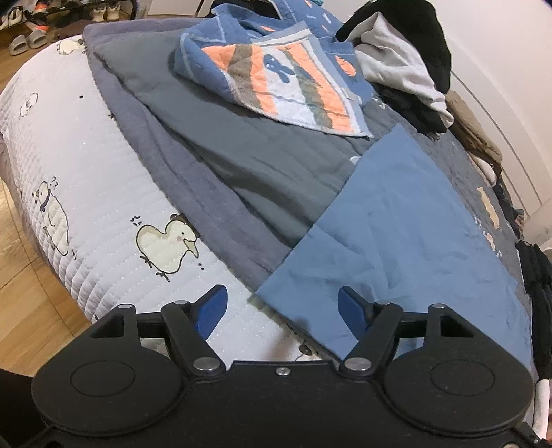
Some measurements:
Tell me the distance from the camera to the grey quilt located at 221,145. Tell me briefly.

Estimated at 8.8 inches.

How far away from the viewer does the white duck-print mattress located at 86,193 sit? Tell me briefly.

Maybe 6.4 inches.

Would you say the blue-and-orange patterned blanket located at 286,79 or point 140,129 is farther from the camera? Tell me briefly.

Farther: the blue-and-orange patterned blanket located at 286,79

